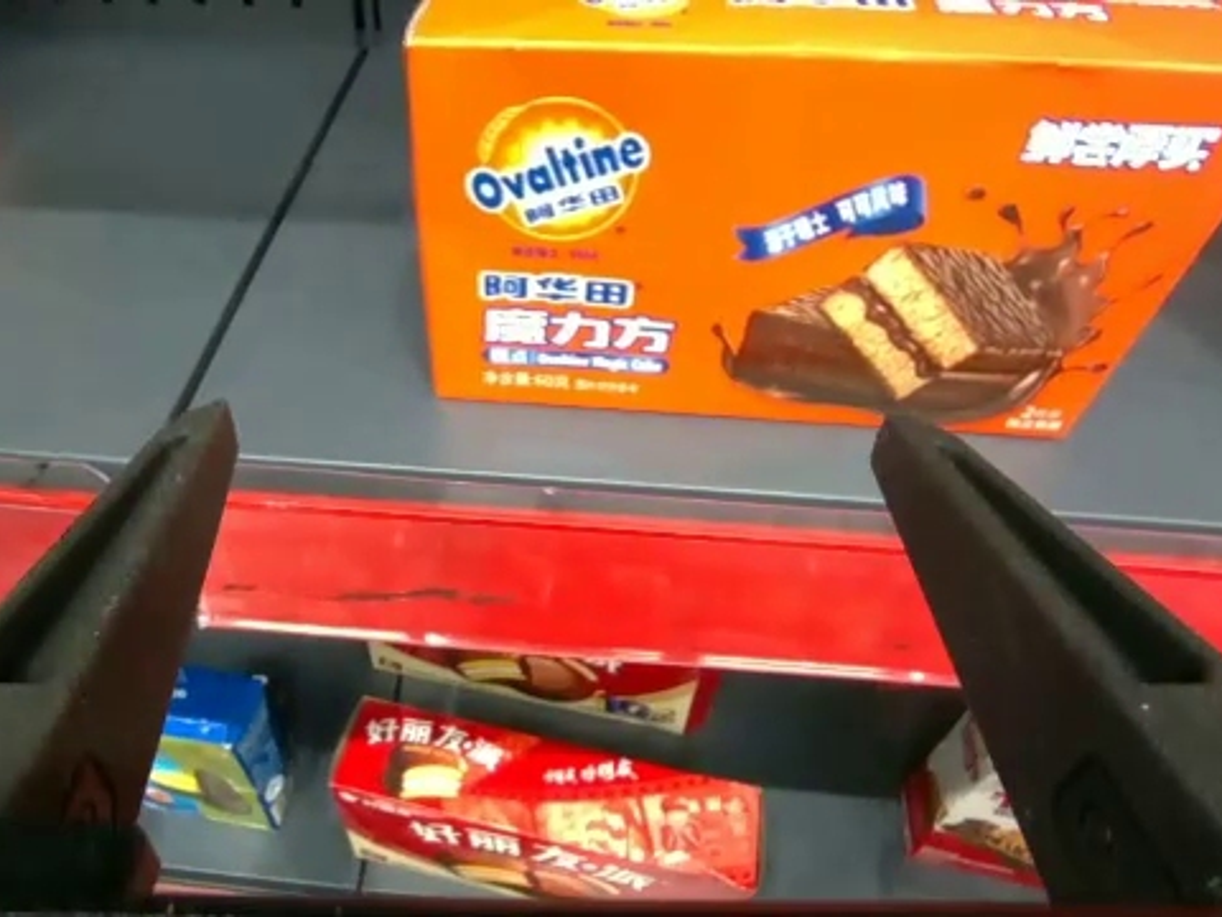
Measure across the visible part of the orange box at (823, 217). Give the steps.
Physical span ≈ 17.4 cm
Opposite edges: (418, 217), (1220, 217)
Span in pixels = 1220 - 418 = 802 px
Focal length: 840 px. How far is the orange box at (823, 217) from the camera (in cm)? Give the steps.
Distance from the camera = focal length * physical span / span in pixels = 840 * 17.4 / 802 = 18.2 cm
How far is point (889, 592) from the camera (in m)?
0.211
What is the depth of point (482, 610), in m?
0.226
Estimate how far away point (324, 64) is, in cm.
39.9
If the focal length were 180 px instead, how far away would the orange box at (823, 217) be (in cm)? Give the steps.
Distance from the camera = focal length * physical span / span in pixels = 180 * 17.4 / 802 = 3.9 cm
